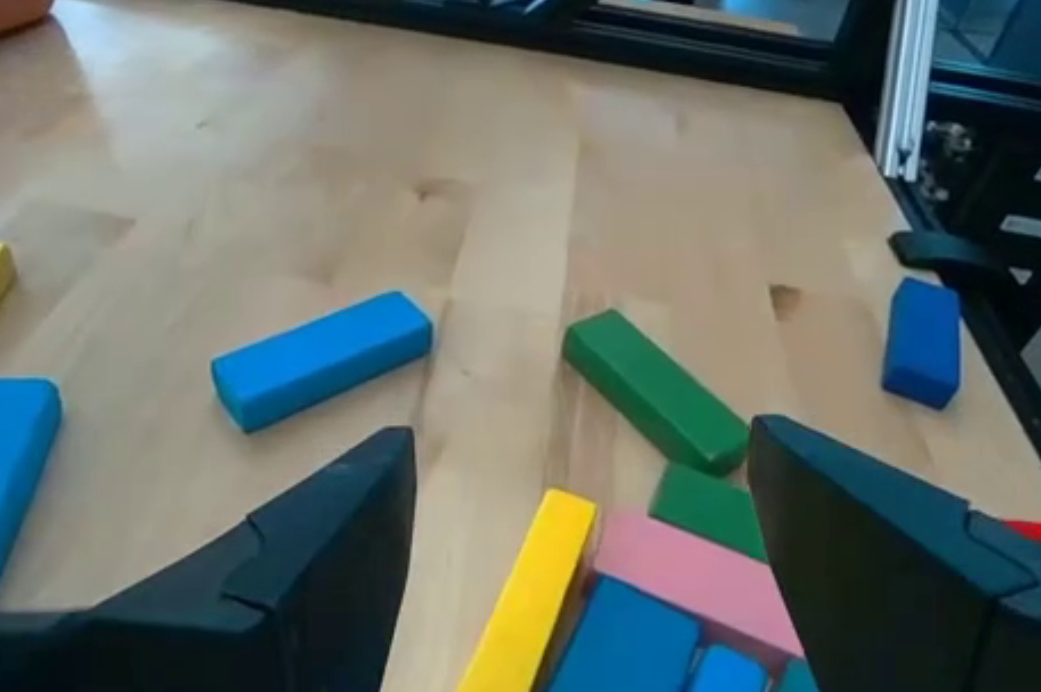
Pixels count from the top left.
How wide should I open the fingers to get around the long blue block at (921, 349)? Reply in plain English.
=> 2.7cm, roughly.
